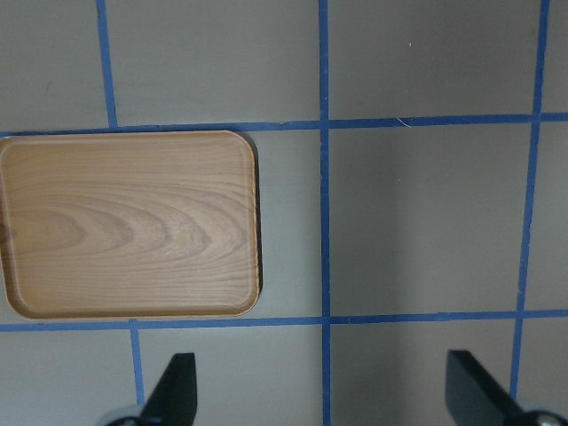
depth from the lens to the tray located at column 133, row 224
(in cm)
around 49.2 centimetres
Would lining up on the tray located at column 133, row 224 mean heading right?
no
